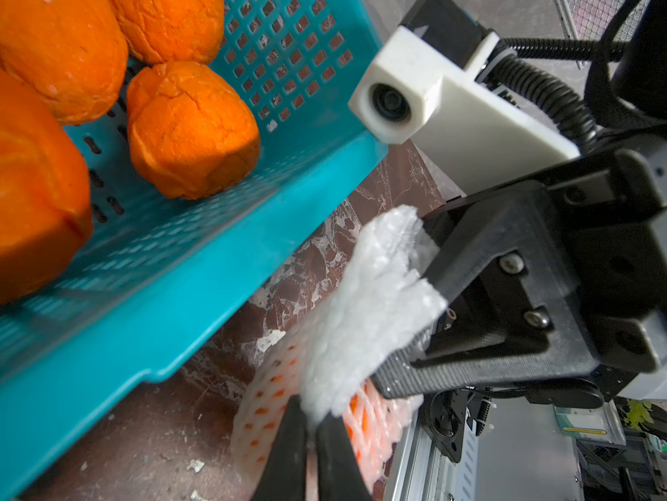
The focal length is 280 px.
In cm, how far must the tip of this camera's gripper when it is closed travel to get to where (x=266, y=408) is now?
1.7

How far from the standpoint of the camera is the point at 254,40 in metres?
0.189

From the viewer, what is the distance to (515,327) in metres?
0.115

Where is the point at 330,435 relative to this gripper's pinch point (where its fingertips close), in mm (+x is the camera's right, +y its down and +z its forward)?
(6, -5, -21)

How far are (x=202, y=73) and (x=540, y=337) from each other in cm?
17.5

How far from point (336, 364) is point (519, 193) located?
0.273 feet

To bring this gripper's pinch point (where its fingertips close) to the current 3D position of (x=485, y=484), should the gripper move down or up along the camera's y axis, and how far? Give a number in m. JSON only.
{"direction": "down", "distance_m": 0.200}

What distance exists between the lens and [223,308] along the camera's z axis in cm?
6.3

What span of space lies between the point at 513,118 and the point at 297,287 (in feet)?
0.526

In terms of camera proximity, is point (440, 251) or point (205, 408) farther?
point (205, 408)

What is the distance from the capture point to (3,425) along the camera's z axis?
0.036 metres

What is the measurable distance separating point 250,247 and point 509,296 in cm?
9.7

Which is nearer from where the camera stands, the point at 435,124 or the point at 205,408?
the point at 435,124

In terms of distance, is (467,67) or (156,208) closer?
(467,67)

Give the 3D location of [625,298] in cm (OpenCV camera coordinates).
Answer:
(9.6, 1.5, 10.1)

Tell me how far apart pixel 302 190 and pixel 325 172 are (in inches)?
0.64

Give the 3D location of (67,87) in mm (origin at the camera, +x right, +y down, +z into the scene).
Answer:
(-101, -58, 98)

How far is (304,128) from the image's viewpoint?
20.3 centimetres

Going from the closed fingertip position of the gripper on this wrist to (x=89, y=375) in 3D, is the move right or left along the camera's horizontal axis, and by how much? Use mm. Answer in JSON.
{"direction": "left", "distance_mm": 33}

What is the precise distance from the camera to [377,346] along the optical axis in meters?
0.088

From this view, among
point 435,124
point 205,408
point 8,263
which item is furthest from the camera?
point 205,408

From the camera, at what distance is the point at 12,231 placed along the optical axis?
0.229ft

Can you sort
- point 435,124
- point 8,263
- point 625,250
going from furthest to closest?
point 435,124 > point 625,250 > point 8,263

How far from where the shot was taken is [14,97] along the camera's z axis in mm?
72

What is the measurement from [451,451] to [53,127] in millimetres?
364

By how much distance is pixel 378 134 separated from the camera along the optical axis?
0.409 feet

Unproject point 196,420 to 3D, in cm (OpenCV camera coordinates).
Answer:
(-7.2, 8.4, 14.3)
